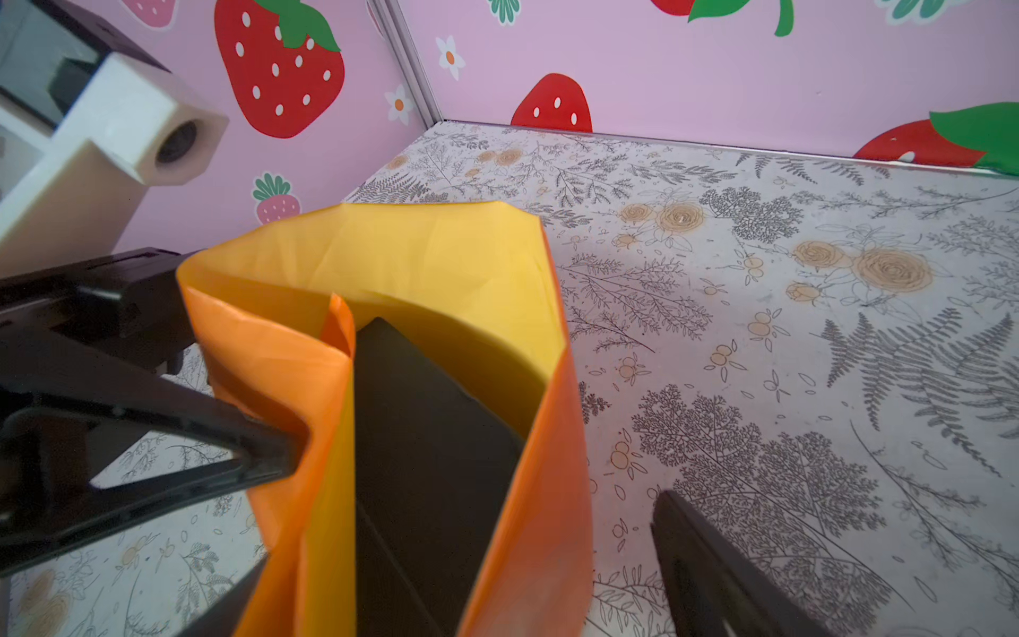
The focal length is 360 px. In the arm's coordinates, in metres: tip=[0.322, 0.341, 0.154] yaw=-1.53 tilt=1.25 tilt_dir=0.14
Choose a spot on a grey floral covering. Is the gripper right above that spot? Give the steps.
Grey floral covering: pixel (791, 299)
Going straight down, the gripper lands at: (576, 602)
Offset right in the picture: about 0.180 m
Offset up in the picture: about 0.161 m
Picture right, in the arm's axes = (cos(yaw), sin(yaw)) = (cos(-1.53), sin(-1.53)) = (0.041, -0.999)
Picture up, in the arm's axes = (-sin(yaw), cos(yaw)) = (0.999, 0.041)
Move = offset right * picture right + offset up * picture up = 0.180 * (0.041, -0.999) + 0.161 * (0.999, 0.041) = (0.168, -0.173) m
Goal = tip + move = (0.322, 0.341) + (0.168, -0.173) = (0.490, 0.168) m
Distance to move = sqrt(0.168^2 + (-0.173)^2) = 0.241 m
Lined up (within 0.02 m)? 0.241 >= 0.02, so no
